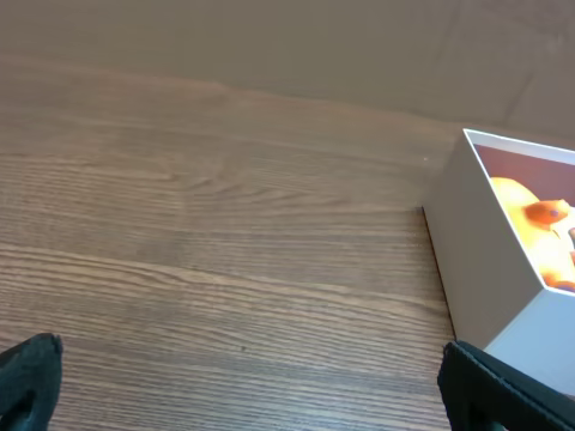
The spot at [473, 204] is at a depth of 12.6 in.
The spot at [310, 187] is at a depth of 16.4 in.
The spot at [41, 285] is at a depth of 10.4 in.
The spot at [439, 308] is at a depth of 12.7 in.
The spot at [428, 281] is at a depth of 13.5 in.
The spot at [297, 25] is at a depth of 21.1 in.
